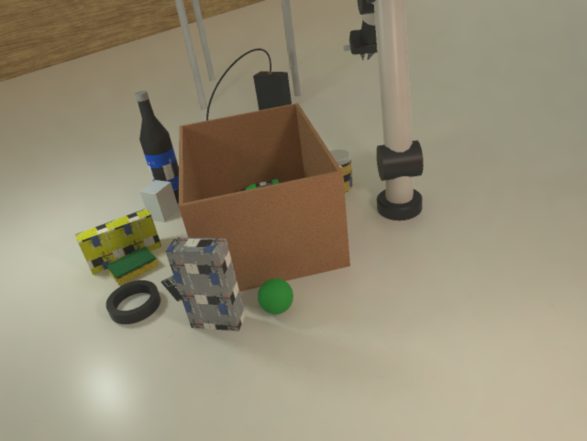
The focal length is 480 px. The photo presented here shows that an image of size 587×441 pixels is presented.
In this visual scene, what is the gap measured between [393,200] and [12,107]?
6.644ft

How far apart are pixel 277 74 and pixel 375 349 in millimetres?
1191

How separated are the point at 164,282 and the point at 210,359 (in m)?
0.258

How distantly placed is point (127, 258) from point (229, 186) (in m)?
0.338

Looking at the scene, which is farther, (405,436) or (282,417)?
(282,417)

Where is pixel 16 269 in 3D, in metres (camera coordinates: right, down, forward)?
(-0.655, 0.116, 1.134)

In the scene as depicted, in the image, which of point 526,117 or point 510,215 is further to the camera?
point 526,117

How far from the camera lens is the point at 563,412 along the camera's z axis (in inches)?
26.30

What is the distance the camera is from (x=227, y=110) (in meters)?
1.871

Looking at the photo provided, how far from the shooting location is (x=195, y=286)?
83.1cm

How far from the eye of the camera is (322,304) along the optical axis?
0.906 m

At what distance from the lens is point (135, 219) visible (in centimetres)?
107.8

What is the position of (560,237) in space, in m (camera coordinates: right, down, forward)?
(0.549, 0.035, 0.982)

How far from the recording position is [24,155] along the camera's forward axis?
174.3cm

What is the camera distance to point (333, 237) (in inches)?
37.11

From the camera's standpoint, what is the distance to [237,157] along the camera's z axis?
4.063ft

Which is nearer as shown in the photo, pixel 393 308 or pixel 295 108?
pixel 393 308

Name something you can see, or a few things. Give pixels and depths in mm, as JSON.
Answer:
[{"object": "box", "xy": [160, 200], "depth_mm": 1201}, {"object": "sponge", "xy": [132, 265], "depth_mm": 1044}]
